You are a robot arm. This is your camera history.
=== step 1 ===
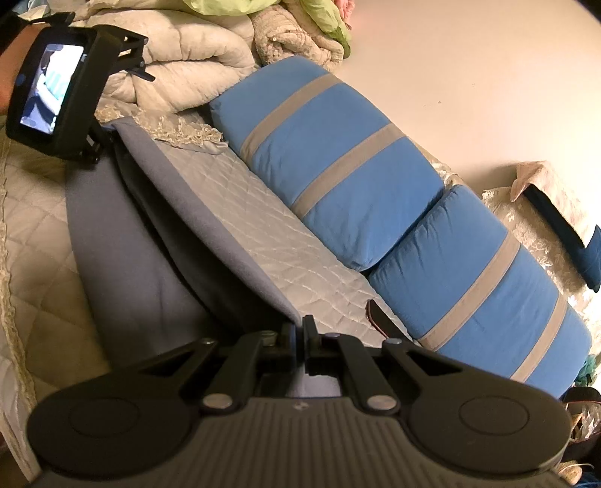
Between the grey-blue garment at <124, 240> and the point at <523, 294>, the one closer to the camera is the grey-blue garment at <124, 240>.
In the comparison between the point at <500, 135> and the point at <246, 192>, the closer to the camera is the point at <246, 192>.
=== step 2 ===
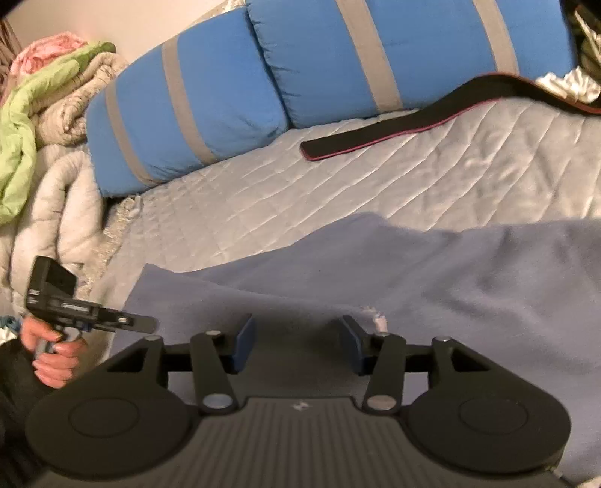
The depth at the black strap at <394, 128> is 37.2 centimeters.
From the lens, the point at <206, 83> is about 46.4 centimeters away.
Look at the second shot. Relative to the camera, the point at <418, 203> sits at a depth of 27.8 centimeters.
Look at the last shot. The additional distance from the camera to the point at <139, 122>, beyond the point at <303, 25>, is 17.8 centimeters.
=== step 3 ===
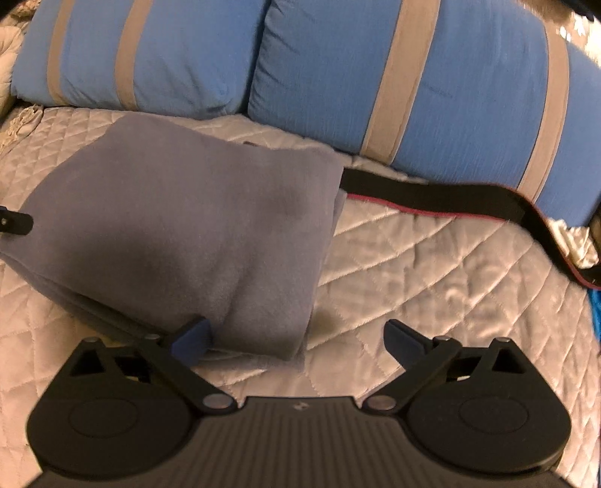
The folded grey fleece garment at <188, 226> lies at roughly 16.1 centimeters from the camera.
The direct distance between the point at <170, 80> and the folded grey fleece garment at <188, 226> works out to 29.3 centimeters.
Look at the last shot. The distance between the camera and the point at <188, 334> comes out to 10.4 centimeters.
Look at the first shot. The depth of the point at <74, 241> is 17.0 centimeters.
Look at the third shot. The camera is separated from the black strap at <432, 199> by 29.1 centimeters.
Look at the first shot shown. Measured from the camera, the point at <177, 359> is 7.4 centimeters away.
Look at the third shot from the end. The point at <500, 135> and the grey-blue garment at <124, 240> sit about 106.3 centimeters from each other.
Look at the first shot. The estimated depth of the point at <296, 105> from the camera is 61.3 centimeters.
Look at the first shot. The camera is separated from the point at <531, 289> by 44.9 centimeters.
